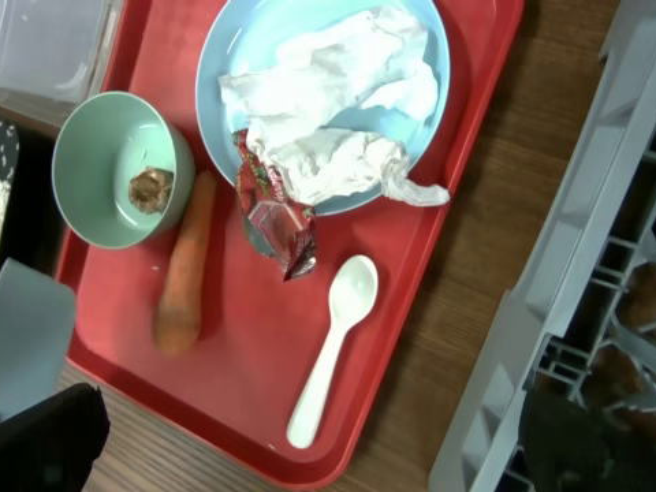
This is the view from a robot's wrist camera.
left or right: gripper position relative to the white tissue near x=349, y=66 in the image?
left

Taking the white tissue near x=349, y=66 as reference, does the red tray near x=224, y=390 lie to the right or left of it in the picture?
left

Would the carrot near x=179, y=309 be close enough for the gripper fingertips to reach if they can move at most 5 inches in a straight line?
no

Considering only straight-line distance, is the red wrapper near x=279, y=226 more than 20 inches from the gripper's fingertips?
no

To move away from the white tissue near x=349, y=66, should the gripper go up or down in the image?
down

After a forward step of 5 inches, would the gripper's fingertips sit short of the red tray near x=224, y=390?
yes

